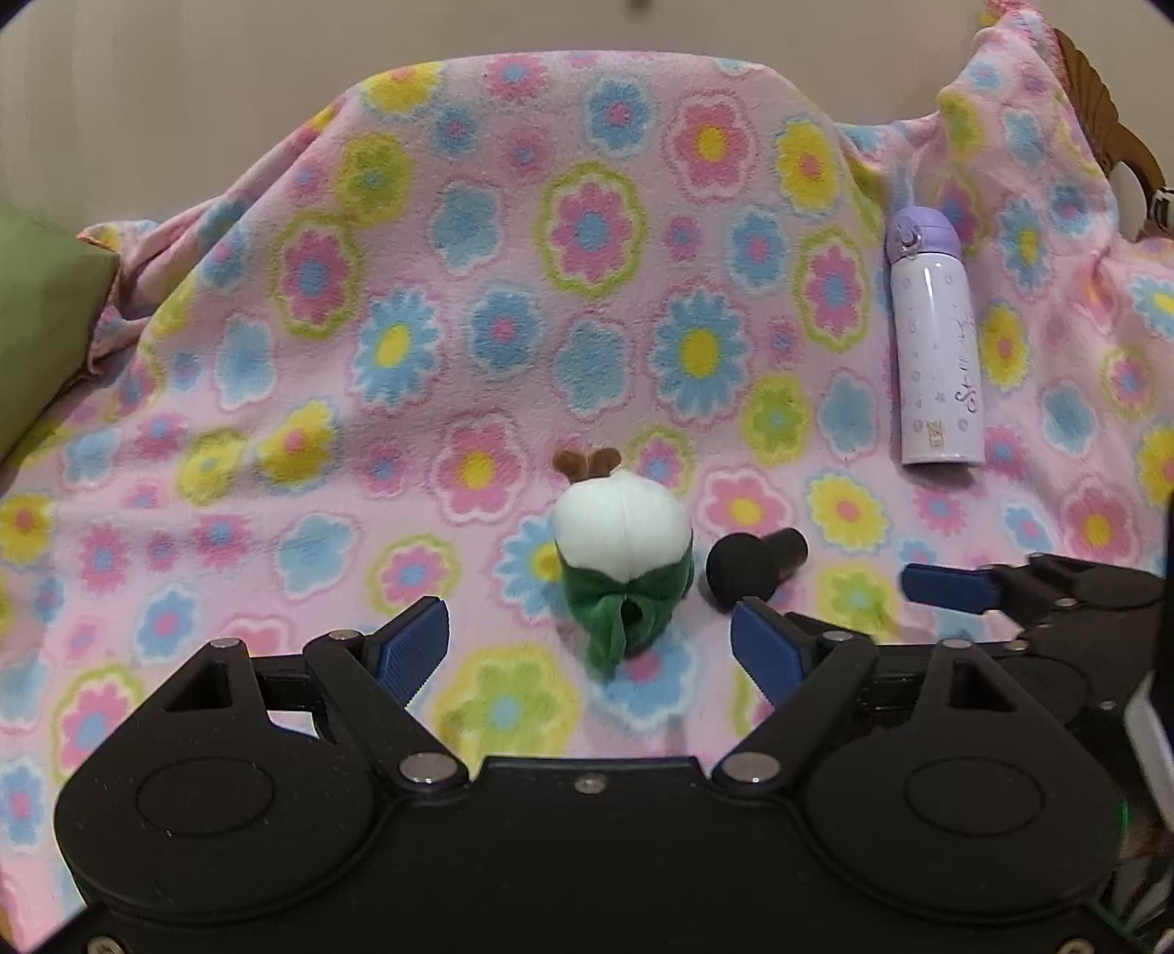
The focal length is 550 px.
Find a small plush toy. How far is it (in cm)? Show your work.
Pixel: (624, 558)
Edge pixels: (561, 565), (691, 556)
Size in the image = sqrt((691 - 561)**2 + (565 - 556)**2) = 130 px
True size ~ 5.4 cm
Depth = focal length * true size / size in the image = 550 * 5.4 / 130 = 22.8 cm
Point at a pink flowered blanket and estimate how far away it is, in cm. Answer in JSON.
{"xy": [514, 293], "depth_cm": 31.0}
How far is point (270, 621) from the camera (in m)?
0.241
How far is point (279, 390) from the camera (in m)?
0.314
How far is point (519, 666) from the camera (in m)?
0.235
